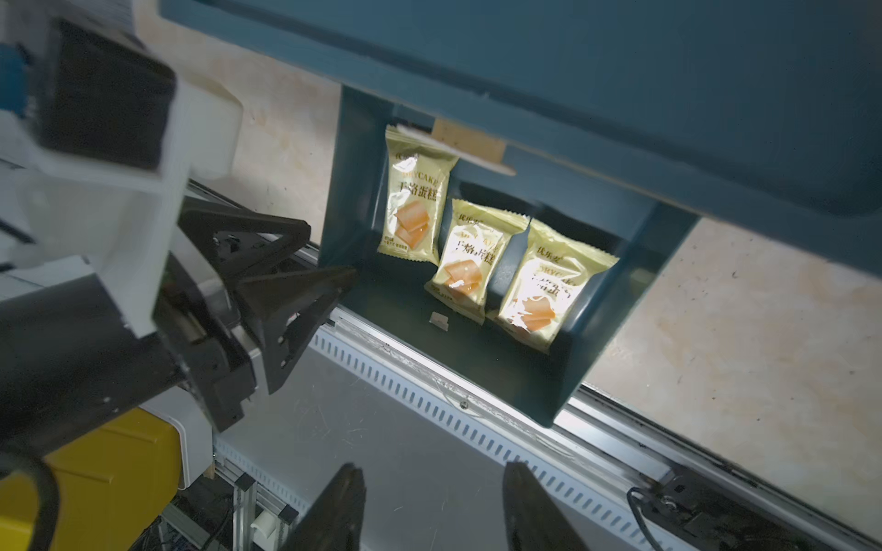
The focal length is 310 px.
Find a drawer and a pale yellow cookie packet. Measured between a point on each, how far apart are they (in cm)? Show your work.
Drawer: pixel (611, 219), depth ≈ 19.9 cm
Pale yellow cookie packet: pixel (558, 267), depth ≈ 20.2 cm
Difference across the image ≈ 4.3 cm
Depth difference = 20.2 − 19.9 = 0.3 cm
Total distance = √(difference across the image² + depth difference²) = √(4.3² + 0.3²) = 4.3 cm
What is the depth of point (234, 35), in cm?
8.8
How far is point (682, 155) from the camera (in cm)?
6.1
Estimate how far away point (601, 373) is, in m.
0.306
